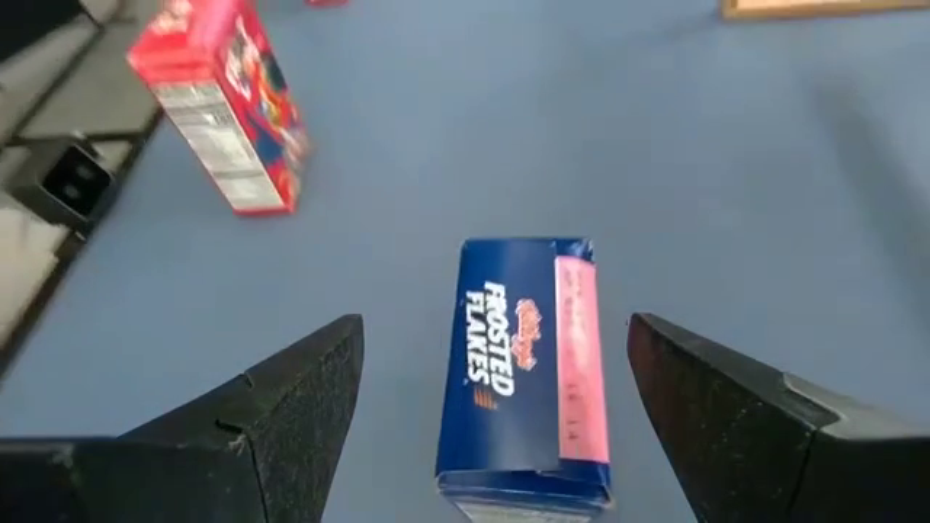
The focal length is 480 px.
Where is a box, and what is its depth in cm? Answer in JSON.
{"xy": [525, 455], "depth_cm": 11.0}
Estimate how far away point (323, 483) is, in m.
0.084
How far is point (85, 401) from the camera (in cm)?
26.9
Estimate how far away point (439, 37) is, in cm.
41.7
